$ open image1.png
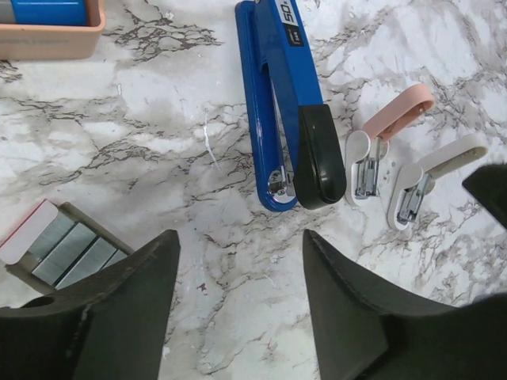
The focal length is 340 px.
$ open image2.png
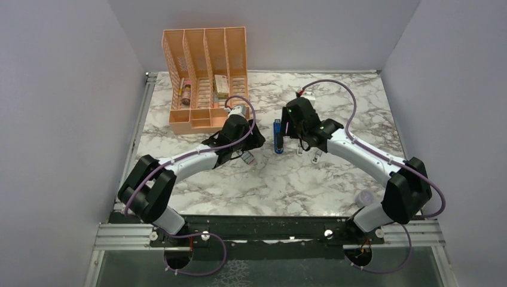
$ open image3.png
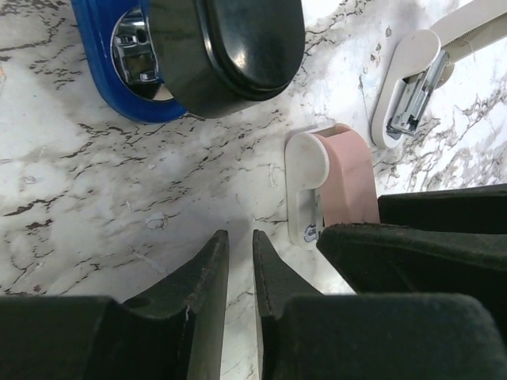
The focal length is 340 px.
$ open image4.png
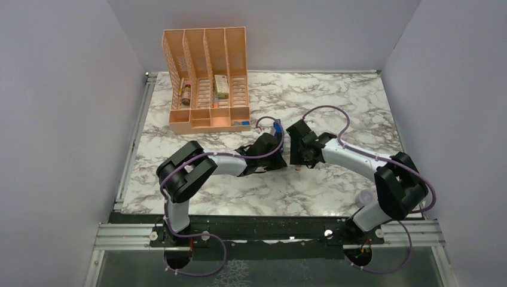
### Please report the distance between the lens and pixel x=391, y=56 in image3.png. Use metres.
Relative to the camera, pixel x=391, y=56 in image3.png sits at a depth of 0.201 m.

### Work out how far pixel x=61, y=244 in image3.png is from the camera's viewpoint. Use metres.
Along the camera's viewing axis, pixel x=61, y=244 in image3.png is 0.111 m out.

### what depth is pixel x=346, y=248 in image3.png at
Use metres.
Pixel x=346, y=248 in image3.png is at a depth of 0.134 m.

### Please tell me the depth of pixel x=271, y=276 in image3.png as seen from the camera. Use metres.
The distance from the camera to pixel x=271, y=276 in image3.png is 0.091 m.

